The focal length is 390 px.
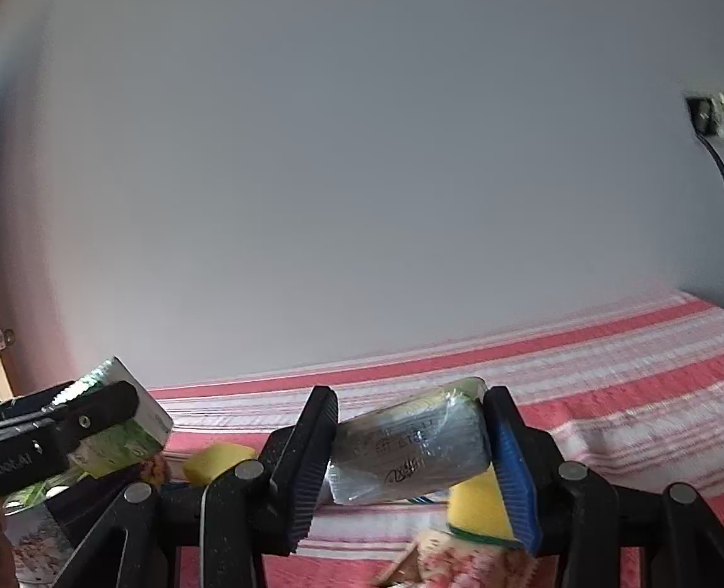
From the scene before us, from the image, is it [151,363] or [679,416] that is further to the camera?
[151,363]

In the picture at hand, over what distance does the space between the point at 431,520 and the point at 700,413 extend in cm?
20.7

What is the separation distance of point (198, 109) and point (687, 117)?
0.792 m

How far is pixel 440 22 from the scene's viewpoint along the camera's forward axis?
0.459m

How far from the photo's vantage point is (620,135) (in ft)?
1.422

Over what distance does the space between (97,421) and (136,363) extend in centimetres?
67.3

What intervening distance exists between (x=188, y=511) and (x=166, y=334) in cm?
68.7

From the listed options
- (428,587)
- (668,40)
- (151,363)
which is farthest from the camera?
(151,363)

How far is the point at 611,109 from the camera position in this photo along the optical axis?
0.429 m

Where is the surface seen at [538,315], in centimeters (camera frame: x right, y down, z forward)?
(24.7, 3.0, 51.0)

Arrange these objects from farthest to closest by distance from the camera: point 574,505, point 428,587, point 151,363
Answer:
point 151,363, point 428,587, point 574,505

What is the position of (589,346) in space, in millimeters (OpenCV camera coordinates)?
(250, 59, 376)

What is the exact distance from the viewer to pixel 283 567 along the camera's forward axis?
189mm

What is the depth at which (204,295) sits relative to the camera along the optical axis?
62.8 centimetres

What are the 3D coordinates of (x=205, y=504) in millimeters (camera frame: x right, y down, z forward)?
(-31, 40, 63)

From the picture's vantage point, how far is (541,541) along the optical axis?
0.184 feet

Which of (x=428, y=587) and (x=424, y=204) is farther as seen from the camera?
(x=424, y=204)

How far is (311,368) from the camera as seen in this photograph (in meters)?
0.590

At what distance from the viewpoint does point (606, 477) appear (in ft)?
0.597

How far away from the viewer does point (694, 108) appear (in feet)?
1.282

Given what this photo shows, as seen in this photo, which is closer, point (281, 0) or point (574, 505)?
point (574, 505)

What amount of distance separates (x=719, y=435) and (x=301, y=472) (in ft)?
0.860

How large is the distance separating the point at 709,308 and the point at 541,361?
24.5 centimetres
